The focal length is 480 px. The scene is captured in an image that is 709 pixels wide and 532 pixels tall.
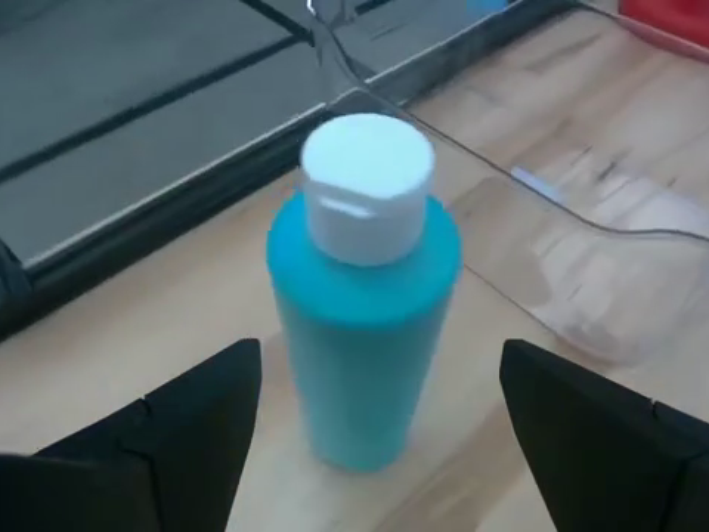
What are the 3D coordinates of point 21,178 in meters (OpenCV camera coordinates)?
(-1.107, -0.292, 1.564)

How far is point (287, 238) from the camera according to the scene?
117mm

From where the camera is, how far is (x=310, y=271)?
111 mm

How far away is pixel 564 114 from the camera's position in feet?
1.227

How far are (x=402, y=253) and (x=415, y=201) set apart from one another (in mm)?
14

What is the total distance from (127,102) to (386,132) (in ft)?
6.561

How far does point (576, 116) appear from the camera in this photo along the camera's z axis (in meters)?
0.373

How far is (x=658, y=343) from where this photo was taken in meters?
0.256

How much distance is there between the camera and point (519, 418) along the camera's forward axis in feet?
0.324

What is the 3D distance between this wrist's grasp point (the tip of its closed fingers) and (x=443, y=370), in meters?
0.146

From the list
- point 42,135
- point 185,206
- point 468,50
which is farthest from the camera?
point 42,135

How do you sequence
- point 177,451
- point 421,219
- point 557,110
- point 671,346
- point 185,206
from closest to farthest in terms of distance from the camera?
point 177,451 < point 421,219 < point 671,346 < point 185,206 < point 557,110

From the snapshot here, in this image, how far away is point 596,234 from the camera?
0.990ft

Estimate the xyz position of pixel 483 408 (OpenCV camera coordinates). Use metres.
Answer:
(0.063, 0.070, 0.234)

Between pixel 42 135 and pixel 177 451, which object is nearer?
pixel 177 451

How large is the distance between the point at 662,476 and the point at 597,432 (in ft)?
0.042

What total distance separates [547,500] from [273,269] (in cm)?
7.6

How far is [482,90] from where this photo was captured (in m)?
0.392

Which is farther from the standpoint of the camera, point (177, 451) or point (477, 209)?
point (477, 209)

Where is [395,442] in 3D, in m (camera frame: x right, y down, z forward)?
(0.017, 0.072, 0.195)

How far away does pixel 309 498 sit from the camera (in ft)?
0.687

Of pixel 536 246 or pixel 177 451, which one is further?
pixel 536 246

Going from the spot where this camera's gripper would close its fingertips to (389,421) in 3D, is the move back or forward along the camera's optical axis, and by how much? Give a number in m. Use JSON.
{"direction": "forward", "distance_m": 0.059}

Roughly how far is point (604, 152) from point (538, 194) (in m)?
0.071

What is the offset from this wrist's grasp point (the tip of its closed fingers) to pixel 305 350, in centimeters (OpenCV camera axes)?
(-2.2, 0.3, 2.0)

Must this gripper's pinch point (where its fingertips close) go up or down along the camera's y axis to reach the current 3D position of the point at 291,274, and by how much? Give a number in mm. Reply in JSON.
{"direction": "up", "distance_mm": 18}

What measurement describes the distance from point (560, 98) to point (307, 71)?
1.713 meters
